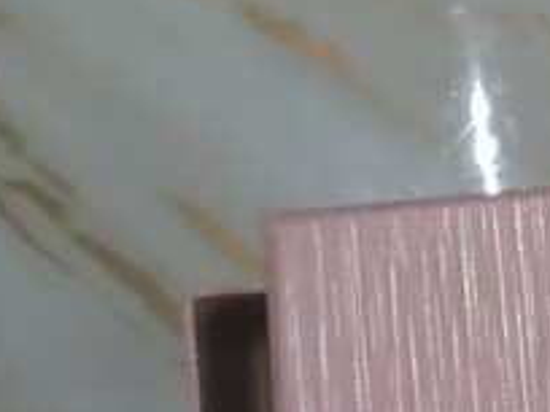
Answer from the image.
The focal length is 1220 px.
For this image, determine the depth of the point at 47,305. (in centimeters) The camera is 36.1cm from the point at 47,305.
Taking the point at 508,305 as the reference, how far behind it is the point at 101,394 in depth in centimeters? The point at 101,394 is 18.5cm farther back.
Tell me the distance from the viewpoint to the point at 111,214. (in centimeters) The point at 111,214 sits about 36.0cm away.
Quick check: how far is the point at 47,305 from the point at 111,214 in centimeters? They're about 3.2cm apart.
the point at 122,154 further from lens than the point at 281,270 yes
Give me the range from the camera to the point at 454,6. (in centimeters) Somewhere near 35.2cm.
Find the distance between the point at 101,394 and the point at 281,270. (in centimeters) Just about 18.9cm.
